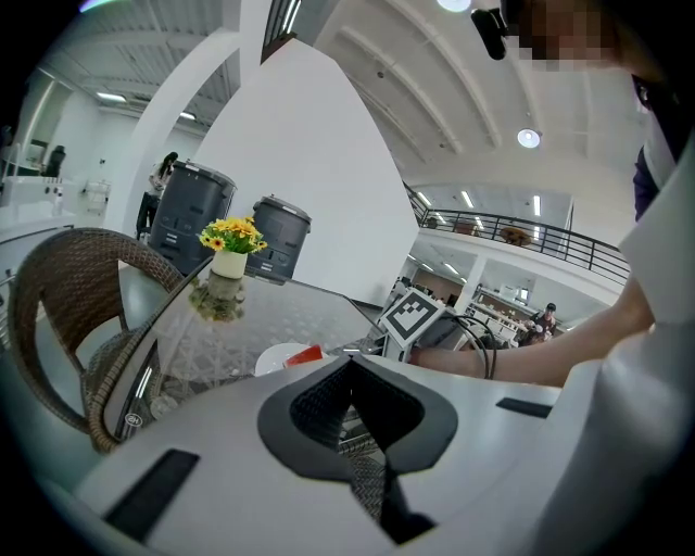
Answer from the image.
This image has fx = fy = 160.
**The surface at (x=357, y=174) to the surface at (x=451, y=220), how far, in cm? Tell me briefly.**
approx 391 centimeters

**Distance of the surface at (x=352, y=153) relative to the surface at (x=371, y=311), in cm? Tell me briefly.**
About 283 centimeters.

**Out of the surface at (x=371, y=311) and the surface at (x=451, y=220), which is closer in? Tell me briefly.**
The surface at (x=371, y=311) is nearer the lens.

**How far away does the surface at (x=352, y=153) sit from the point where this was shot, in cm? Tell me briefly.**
Looks like 203 centimeters.

